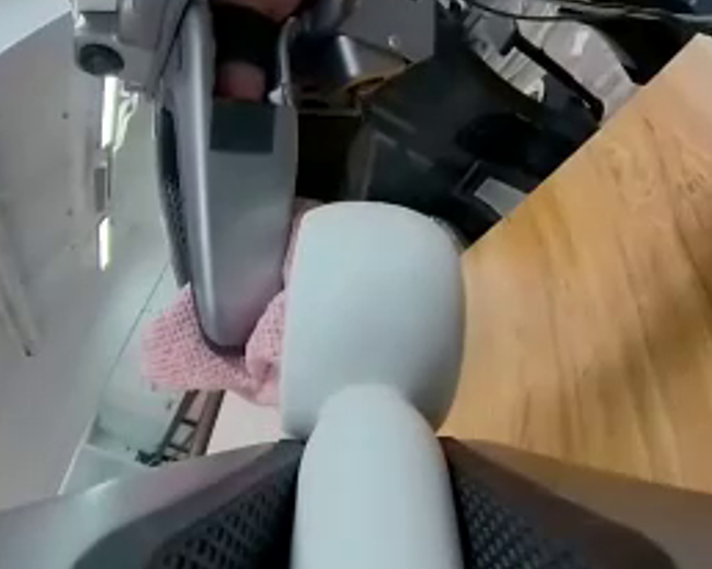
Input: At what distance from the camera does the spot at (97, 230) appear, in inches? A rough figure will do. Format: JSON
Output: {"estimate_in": 193}
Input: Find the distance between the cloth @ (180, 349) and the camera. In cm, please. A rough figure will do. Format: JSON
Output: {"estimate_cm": 13}
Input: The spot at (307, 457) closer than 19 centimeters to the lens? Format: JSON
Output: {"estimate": true}
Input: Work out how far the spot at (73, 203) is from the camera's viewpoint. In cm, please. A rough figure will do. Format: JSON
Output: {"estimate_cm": 471}
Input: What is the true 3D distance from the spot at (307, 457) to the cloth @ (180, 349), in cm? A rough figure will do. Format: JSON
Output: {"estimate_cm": 6}
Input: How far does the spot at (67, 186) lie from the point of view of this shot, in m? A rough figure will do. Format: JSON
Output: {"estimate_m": 4.44}
